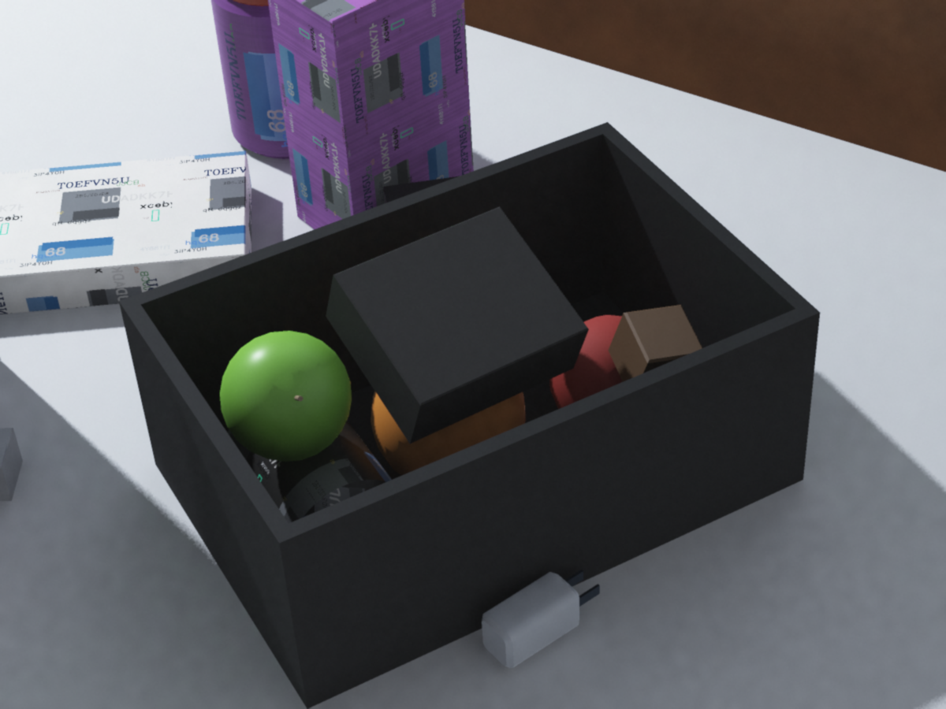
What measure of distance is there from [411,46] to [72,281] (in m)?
0.252

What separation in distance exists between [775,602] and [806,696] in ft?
0.201

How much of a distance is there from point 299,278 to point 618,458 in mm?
209

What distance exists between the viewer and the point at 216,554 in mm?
986

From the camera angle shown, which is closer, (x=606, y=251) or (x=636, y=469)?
(x=636, y=469)

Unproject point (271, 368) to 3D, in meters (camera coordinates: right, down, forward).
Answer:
(-0.098, 0.007, 0.912)

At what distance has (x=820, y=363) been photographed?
3.577 ft

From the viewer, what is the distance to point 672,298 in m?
1.063

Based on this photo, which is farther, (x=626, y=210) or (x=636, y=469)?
(x=626, y=210)

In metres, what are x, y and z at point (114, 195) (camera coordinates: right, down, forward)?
(-0.229, -0.101, 1.195)

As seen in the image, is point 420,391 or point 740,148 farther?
point 740,148

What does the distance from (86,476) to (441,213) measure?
0.248 m

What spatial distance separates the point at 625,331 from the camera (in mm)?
980

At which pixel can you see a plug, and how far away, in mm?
(534,618), 922 mm

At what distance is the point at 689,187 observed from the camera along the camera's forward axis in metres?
1.224

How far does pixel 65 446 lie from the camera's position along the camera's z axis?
3.502 ft

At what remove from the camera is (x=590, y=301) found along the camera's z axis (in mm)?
1137

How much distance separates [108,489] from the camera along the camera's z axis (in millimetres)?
1040
